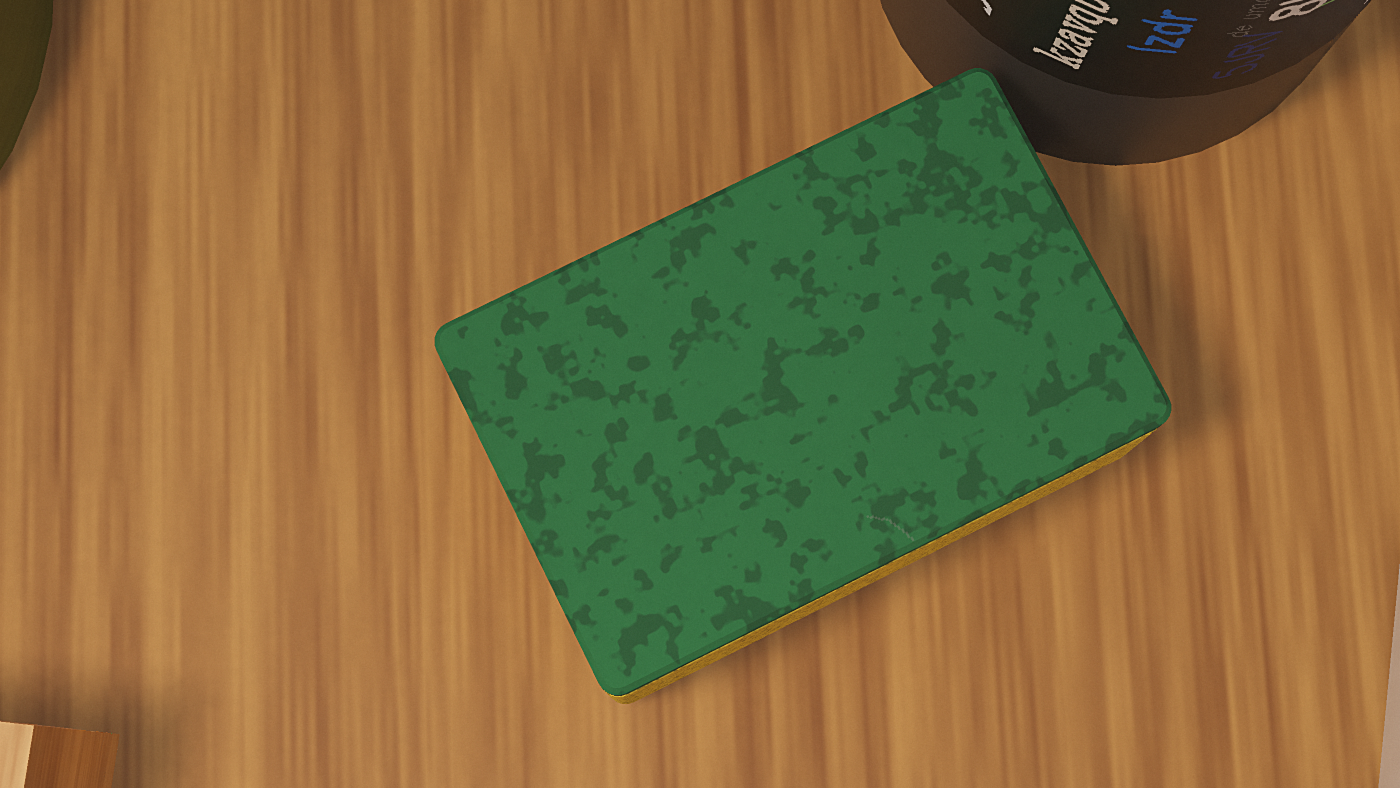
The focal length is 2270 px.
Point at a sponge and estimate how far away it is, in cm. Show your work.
Pixel: (801, 384)
Edge pixels: (520, 522), (1083, 240)
Size in the image = √((1083 - 520)² + (522 - 240)²) = 630 px
Actual size ≈ 10.0 cm
Depth = focal length × actual size / size in the image = 2270 × 10.0 / 630 = 36.0 cm
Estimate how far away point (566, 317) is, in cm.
36.0
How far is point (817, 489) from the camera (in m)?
0.355
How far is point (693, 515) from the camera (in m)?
0.355
